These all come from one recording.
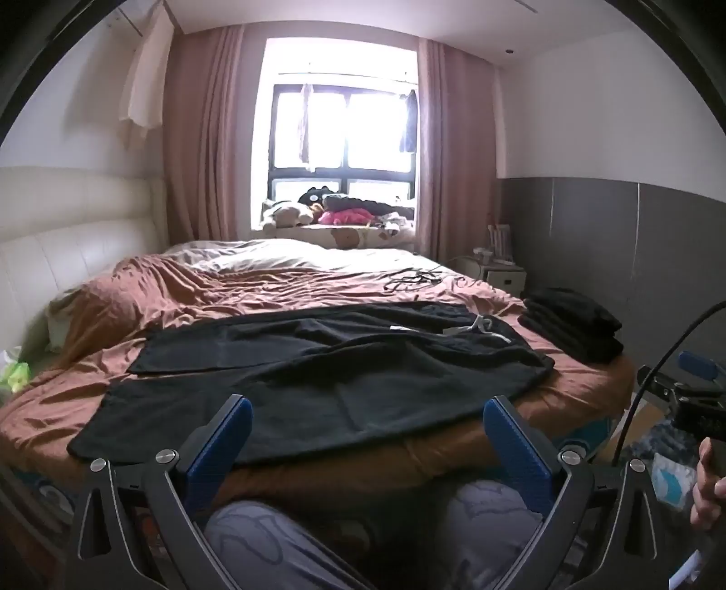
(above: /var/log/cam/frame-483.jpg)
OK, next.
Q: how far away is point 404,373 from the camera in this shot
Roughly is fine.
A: 51 centimeters.
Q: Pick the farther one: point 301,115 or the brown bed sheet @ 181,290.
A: Point 301,115.
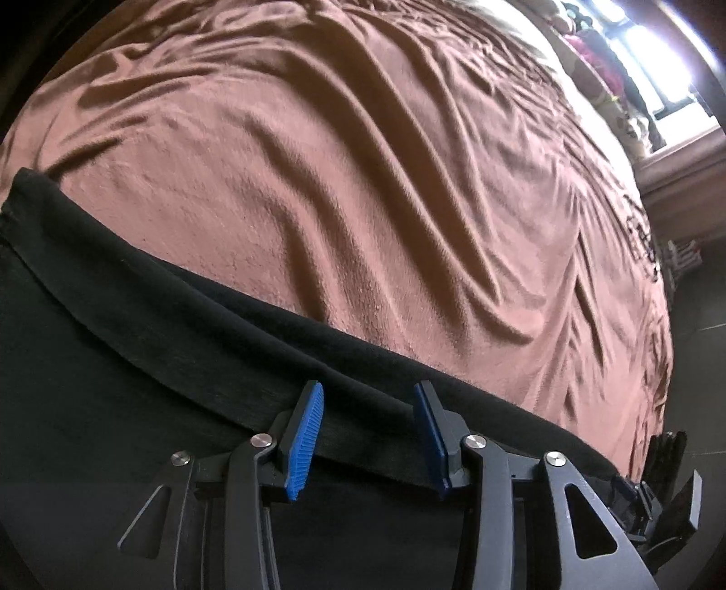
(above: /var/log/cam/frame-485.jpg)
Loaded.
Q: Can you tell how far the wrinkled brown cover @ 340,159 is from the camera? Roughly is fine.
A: 15 centimeters.
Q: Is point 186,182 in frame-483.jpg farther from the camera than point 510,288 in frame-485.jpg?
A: Yes.
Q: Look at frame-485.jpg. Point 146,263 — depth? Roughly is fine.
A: 9 centimeters.
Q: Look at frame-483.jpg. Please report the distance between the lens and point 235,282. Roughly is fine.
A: 107 centimeters.
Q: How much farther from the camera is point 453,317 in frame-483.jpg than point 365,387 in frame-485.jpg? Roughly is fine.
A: 64 centimeters.
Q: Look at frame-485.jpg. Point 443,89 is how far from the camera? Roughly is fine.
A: 19 centimeters.
